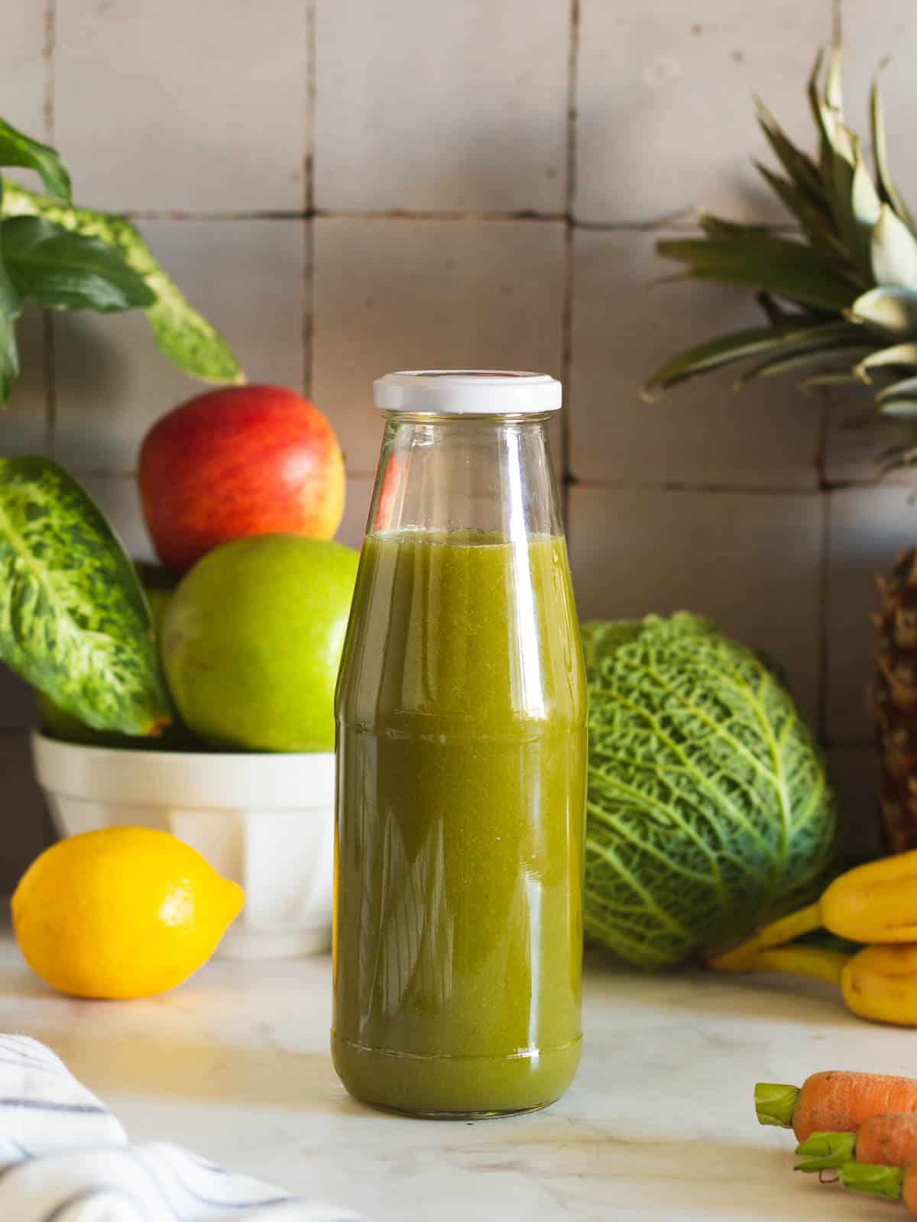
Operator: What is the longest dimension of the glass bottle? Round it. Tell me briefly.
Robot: Approximately 20 cm.
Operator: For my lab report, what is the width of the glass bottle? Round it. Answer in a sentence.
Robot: I'd put it at 7 cm.
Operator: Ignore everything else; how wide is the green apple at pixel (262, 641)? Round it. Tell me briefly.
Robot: 7 cm
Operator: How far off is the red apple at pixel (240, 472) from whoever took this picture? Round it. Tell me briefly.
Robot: Somewhere near 78 cm.
